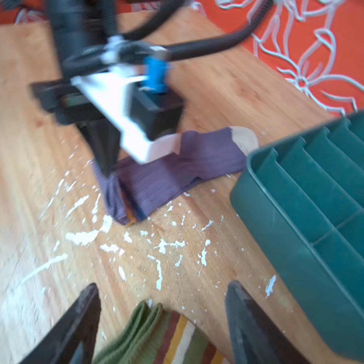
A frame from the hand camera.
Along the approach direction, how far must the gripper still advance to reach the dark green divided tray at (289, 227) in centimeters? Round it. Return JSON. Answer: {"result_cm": 11}
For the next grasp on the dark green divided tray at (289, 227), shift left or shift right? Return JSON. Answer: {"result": "right"}
